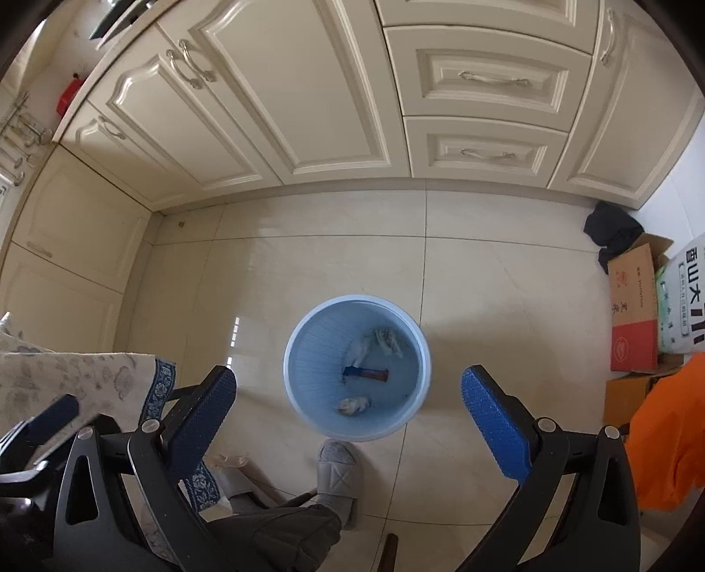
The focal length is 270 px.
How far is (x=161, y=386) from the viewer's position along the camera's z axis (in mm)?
348

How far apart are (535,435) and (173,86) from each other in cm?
82.5

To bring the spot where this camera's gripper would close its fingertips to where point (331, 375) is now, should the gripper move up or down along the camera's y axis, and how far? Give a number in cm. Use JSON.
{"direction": "down", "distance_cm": 17.2}

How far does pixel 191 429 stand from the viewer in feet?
0.233

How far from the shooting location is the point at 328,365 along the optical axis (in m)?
0.631

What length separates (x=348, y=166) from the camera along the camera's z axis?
738 mm

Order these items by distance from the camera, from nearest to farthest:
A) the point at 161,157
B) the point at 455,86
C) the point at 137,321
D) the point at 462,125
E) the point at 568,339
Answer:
the point at 455,86 < the point at 462,125 < the point at 568,339 < the point at 161,157 < the point at 137,321

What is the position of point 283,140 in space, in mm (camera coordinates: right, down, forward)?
(-171, -409, 656)

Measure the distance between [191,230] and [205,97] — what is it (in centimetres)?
70.7

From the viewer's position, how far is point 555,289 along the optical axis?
1.993 ft

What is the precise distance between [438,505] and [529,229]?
82.6 centimetres

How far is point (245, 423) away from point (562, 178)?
3.954 feet

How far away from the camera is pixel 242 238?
94.7 centimetres

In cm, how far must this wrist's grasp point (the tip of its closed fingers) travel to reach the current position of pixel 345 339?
54.2

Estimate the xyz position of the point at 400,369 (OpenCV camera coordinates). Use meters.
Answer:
(0.136, 0.202, 0.653)

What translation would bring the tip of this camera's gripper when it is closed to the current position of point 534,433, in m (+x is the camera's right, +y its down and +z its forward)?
(0.059, 0.009, -0.067)

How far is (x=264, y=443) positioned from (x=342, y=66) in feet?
3.242

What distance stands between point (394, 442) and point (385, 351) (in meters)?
0.245

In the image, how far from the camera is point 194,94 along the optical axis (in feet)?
1.546

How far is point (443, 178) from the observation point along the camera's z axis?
0.711m

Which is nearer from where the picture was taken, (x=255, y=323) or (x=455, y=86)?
(x=455, y=86)

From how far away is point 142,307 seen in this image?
1031 millimetres

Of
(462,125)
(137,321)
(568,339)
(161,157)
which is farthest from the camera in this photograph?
(137,321)

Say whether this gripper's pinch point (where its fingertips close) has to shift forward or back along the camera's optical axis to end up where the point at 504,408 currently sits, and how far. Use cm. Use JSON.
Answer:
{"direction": "back", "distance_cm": 5.3}

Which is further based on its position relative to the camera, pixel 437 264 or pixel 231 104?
pixel 437 264

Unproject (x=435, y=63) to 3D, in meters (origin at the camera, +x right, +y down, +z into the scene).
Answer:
(0.171, -0.432, 0.365)

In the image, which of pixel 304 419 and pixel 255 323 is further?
pixel 255 323
